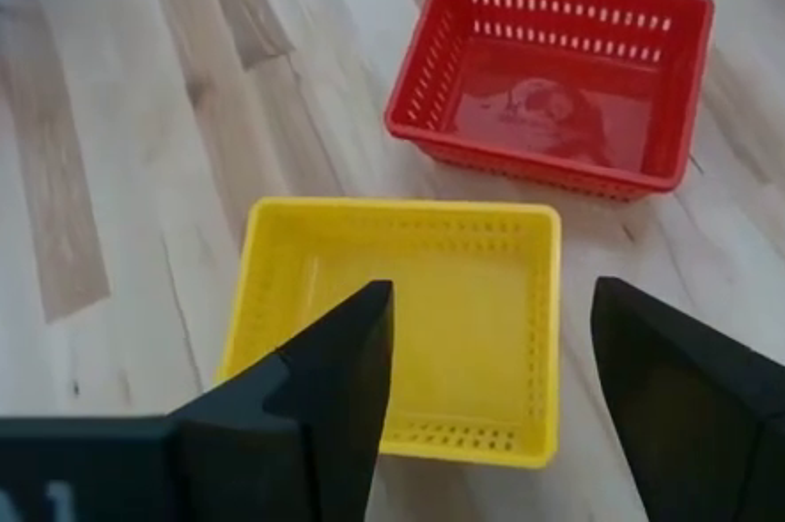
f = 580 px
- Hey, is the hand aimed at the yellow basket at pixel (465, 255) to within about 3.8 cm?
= No.
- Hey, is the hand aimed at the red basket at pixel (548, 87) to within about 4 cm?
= No.
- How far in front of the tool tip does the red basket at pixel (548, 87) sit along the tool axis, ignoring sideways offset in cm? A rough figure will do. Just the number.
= 27
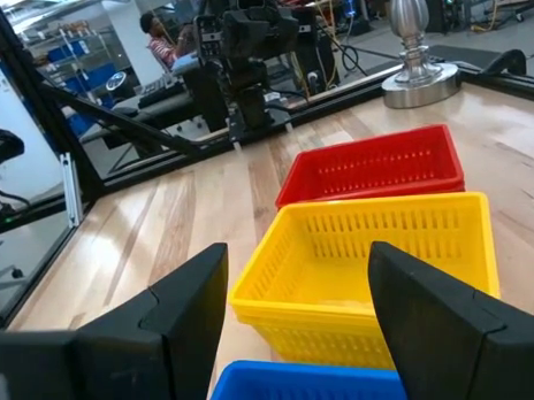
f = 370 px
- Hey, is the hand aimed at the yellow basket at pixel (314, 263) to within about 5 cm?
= No.
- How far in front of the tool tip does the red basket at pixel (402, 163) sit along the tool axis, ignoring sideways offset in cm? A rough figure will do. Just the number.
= 28
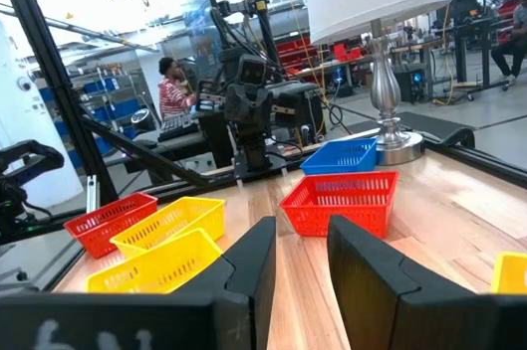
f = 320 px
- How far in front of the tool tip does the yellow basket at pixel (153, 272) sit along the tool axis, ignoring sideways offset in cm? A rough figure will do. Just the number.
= 25
